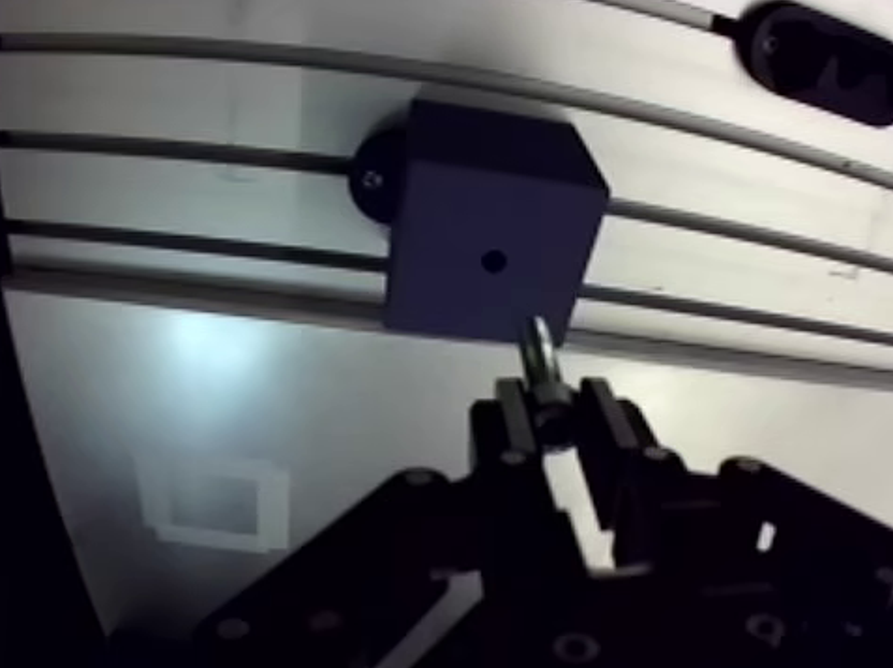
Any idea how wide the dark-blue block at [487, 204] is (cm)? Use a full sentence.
The width across the dark-blue block at [487, 204] works out to 7.3 cm.
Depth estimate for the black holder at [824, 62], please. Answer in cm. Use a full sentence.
The black holder at [824, 62] sits 25.3 cm from the camera.
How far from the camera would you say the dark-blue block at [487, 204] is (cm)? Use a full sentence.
From the lens, the dark-blue block at [487, 204] is about 25.7 cm away.
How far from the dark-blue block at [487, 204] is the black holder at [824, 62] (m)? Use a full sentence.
The dark-blue block at [487, 204] lies at a distance from the black holder at [824, 62] of about 0.161 m.
